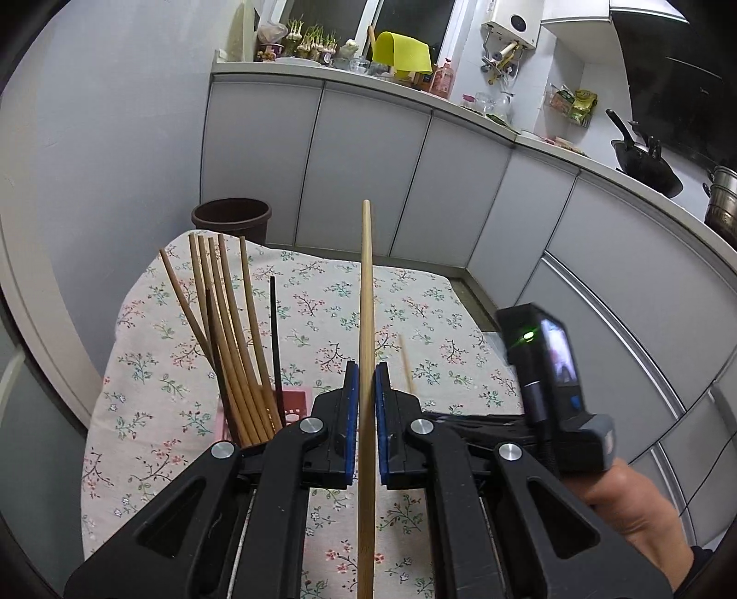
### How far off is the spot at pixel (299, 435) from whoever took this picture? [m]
~0.076 metres

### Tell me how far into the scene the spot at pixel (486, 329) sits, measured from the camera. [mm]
~1108 millimetres

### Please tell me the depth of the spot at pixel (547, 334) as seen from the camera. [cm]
~16.4 centimetres

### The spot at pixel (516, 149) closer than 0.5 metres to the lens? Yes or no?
No

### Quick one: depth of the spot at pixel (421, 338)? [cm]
~46.5 centimetres

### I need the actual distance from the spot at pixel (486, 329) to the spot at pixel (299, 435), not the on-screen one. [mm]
~1154 millimetres

